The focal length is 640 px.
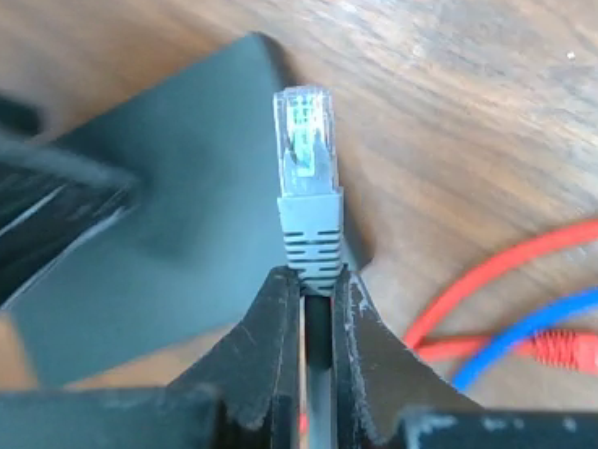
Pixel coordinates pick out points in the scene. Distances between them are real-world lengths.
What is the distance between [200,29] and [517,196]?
0.149 m

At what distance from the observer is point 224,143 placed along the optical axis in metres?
0.247

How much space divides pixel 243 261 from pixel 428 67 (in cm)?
10.4

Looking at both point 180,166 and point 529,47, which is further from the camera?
point 180,166

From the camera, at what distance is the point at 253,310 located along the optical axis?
0.374 ft

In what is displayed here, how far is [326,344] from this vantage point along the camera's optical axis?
12.9 centimetres

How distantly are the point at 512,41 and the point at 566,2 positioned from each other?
23 mm

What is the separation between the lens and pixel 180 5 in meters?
0.273

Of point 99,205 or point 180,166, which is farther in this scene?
point 180,166

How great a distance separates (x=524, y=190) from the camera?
0.785 feet

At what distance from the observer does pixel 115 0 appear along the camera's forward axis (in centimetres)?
28.2

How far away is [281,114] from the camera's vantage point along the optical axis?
0.131 meters

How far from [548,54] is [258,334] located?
0.597 ft

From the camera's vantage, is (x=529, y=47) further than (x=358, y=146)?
No

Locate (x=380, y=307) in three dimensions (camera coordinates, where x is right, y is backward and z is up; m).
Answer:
(0.033, -0.262, -0.034)

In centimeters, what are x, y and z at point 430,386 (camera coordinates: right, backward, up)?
(1.6, -8.0, -2.0)

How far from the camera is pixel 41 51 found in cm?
29.7

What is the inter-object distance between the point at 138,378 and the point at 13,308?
0.209 ft

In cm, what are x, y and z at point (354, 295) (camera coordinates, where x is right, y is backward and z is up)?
(1.0, -12.0, -1.3)

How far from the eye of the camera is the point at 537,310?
9.38 inches

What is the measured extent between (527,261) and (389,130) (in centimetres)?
7.4
